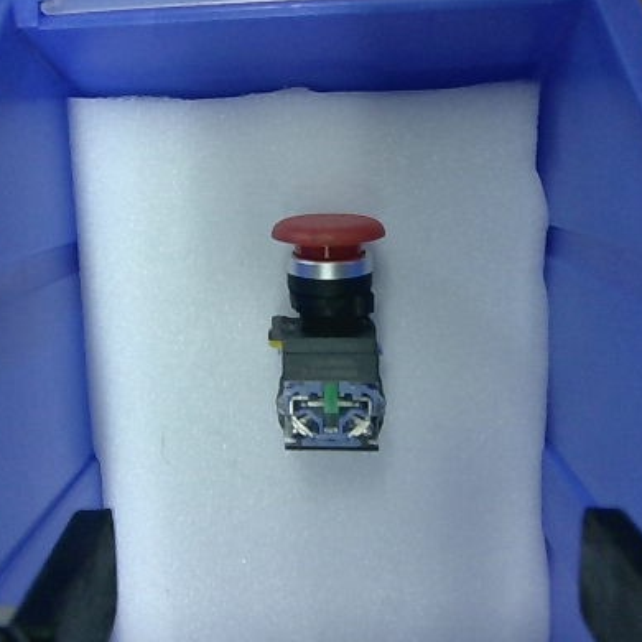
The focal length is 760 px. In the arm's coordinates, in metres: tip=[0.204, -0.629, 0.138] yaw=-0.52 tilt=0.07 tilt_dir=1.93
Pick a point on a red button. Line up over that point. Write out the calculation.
Red button: pixel (321, 237)
Spot straight below the gripper: (349, 400)
Offset right in the image: about -0.008 m
Offset up in the image: about 0.055 m
Image right, in the arm's axes = (cos(yaw), sin(yaw)) = (cos(-0.52), sin(-0.52)) = (0.868, -0.497)
Image up, in the arm's axes = (-sin(yaw), cos(yaw)) = (0.497, 0.868)
Move = offset right * image right + offset up * image up = -0.008 * (0.868, -0.497) + 0.055 * (0.497, 0.868) = (0.020, 0.052) m
Target = tip + move = (0.204, -0.629) + (0.020, 0.052) = (0.224, -0.577) m
Length of the move = sqrt(0.020^2 + 0.052^2) = 0.056 m
Lined up already (within 0.02 m)? 0.056 >= 0.02, so no
